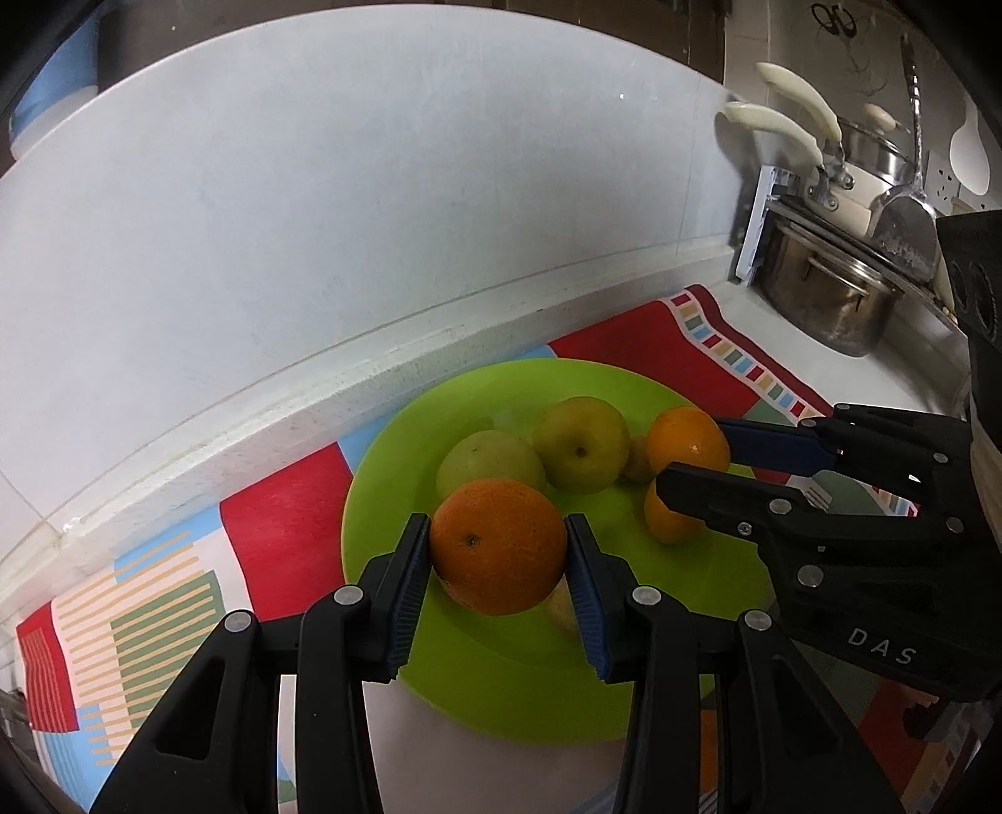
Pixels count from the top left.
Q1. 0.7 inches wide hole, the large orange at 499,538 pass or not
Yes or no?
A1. no

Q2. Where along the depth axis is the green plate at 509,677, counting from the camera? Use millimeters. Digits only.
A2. 130

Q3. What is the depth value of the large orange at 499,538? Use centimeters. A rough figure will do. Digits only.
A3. 10

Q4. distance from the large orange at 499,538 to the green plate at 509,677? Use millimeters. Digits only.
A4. 79

